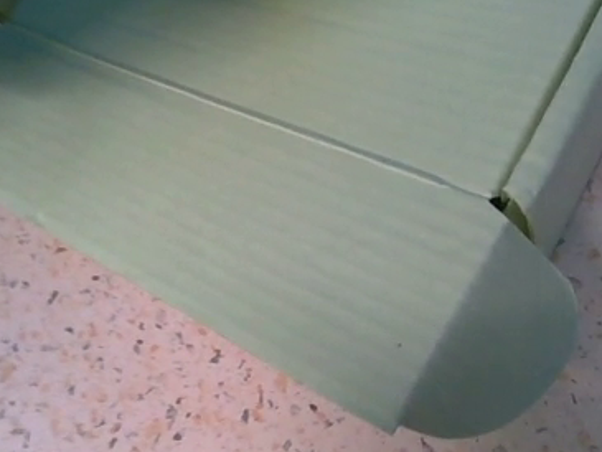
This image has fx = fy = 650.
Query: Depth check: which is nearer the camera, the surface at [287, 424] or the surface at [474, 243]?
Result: The surface at [474, 243].
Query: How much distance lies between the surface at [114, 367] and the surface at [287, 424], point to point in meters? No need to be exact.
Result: 0.05 meters.
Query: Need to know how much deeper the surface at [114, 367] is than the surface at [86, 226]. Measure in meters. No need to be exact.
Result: 0.04 meters.
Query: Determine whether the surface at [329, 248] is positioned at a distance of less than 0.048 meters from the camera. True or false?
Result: False.
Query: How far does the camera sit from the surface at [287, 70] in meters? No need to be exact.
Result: 0.13 meters.
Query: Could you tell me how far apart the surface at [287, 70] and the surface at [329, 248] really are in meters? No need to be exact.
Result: 0.04 meters.
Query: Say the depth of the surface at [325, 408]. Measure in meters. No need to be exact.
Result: 0.14 meters.
